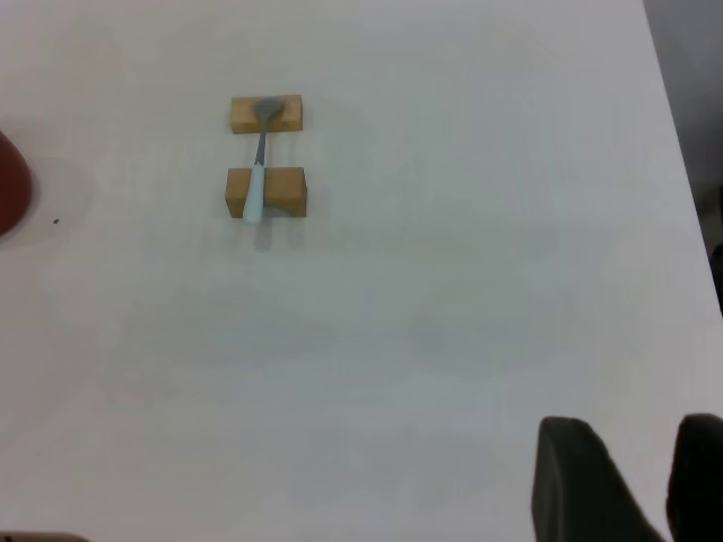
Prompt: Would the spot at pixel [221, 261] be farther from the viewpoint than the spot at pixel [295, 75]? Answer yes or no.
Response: no

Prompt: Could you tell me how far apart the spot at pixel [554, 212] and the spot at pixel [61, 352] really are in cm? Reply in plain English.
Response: Close to 39.4 centimetres.

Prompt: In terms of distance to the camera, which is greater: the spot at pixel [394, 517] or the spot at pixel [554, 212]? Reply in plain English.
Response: The spot at pixel [554, 212] is deeper.

